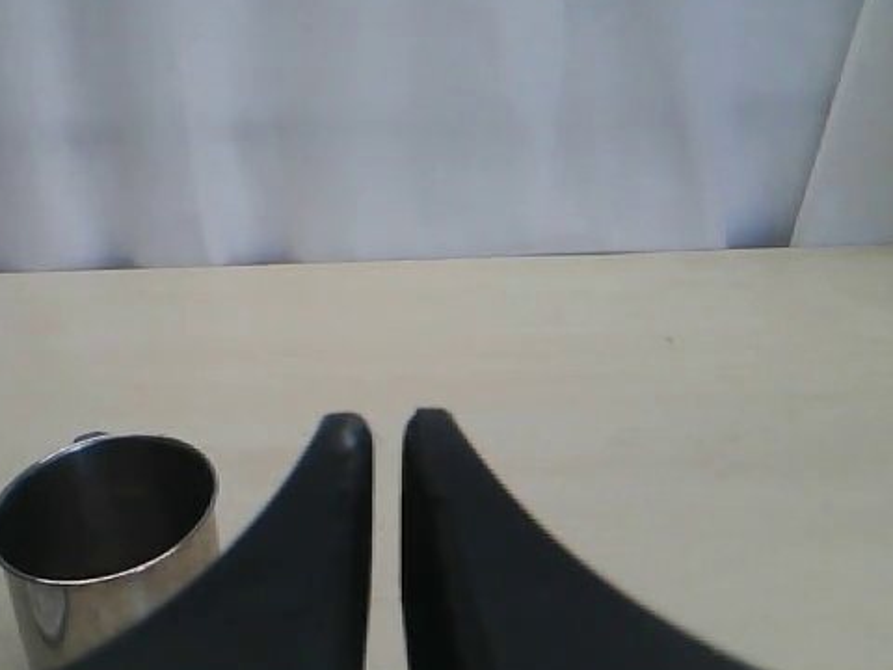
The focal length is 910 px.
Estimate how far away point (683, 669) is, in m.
0.060
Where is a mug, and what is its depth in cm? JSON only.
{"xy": [103, 527], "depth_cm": 39.9}
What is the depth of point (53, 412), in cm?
56.3
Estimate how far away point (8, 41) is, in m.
0.681
